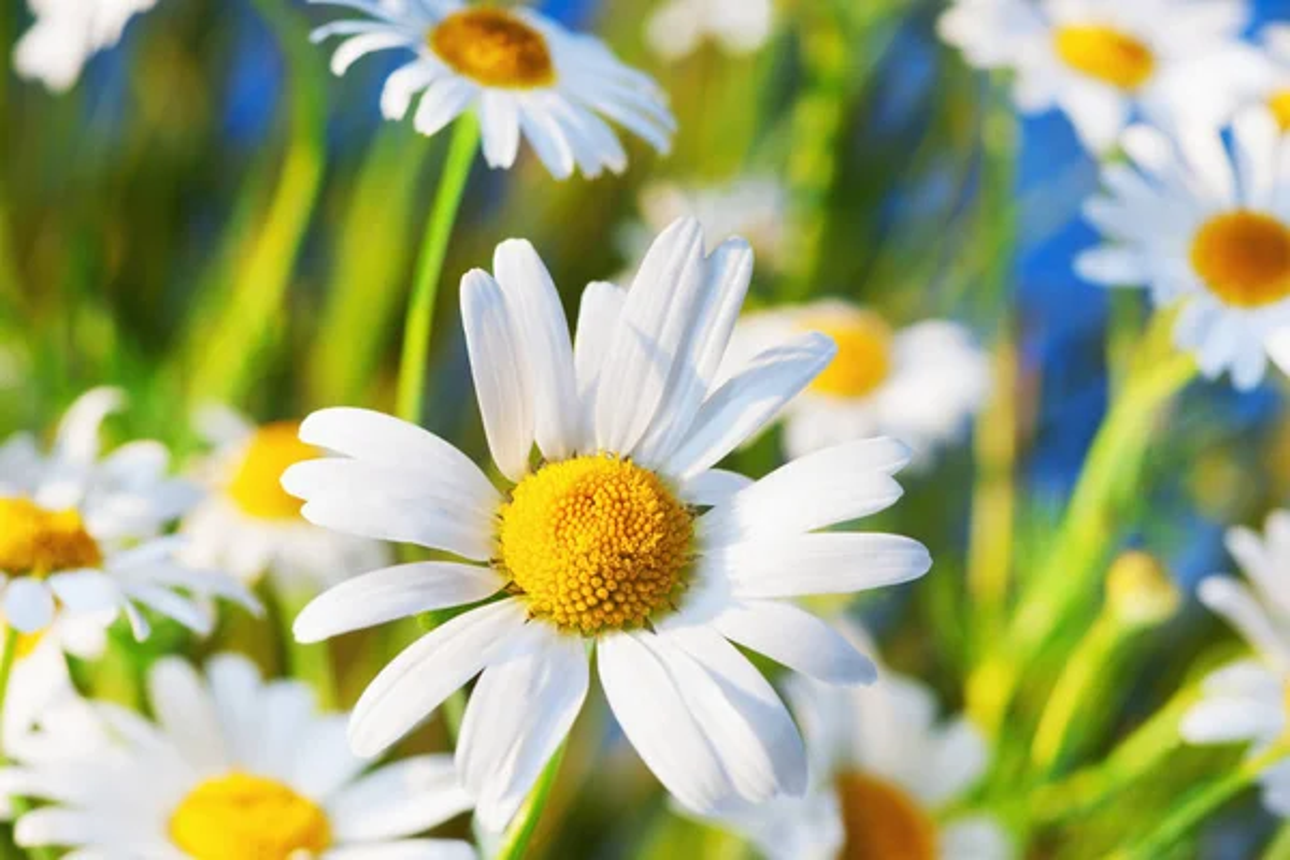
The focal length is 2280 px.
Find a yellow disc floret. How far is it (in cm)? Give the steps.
Position in the image: (596, 542)
Opposite edges: (502, 529), (689, 557)
Apparent size = sqrt((689 - 502)^2 + (557 - 529)^2) = 189 px
Actual size ≈ 1.5 cm
Distance = focal length * actual size / apparent size = 2280 * 1.5 / 189 = 18.1 cm
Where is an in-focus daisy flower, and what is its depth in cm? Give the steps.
Position in the image: (607, 536)
Opposite edges: (297, 620), (904, 452)
Apparent size = sqrt((904 - 297)^2 + (620 - 452)^2) = 630 px
Actual size ≈ 4.9 cm
Distance = focal length * actual size / apparent size = 2280 * 4.9 / 630 = 17.7 cm
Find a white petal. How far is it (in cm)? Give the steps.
Position in the image: (394, 596)
Opposite edges: (295, 620), (495, 572)
Apparent size = sqrt((495 - 295)^2 + (620 - 572)^2) = 206 px
Actual size ≈ 1.5 cm
Distance = focal length * actual size / apparent size = 2280 * 1.5 / 206 = 16.6 cm
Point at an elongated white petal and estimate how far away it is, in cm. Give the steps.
Position in the image: (542, 347)
Opposite edges: (514, 239), (568, 454)
Apparent size = sqrt((568 - 514)^2 + (454 - 239)^2) = 222 px
Actual size ≈ 1.8 cm
Distance = focal length * actual size / apparent size = 2280 * 1.8 / 222 = 18.5 cm
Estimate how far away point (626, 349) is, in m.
0.183
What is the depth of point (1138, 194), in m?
0.242
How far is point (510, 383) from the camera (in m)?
0.183
